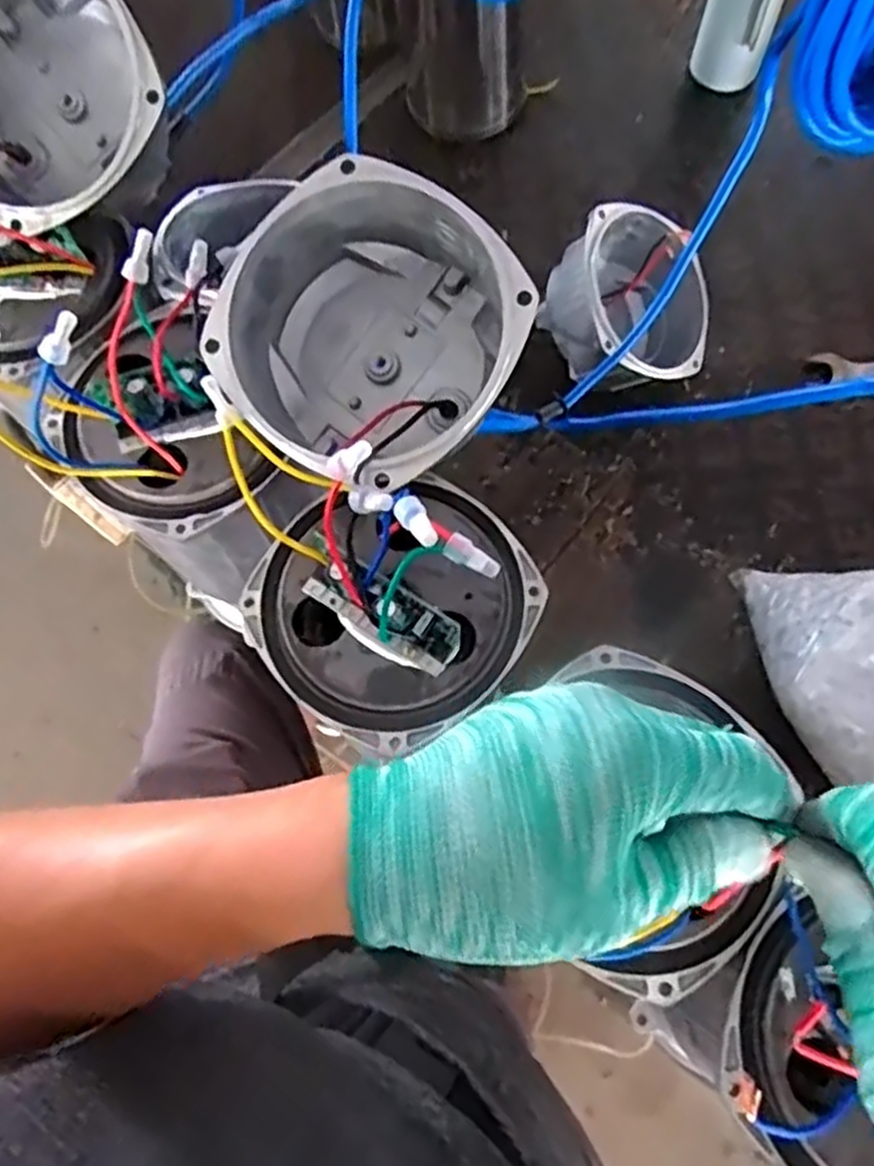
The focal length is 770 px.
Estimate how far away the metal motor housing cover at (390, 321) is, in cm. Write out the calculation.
Endpoints: (456, 197), (277, 449)
Physical span ≈ 15.3 cm
Span in the image = √((456 - 277)² + (449 - 197)²) = 309 px
Depth = focal length × physical span / span in the image = 770 × 15.3 / 309 = 38.1 cm
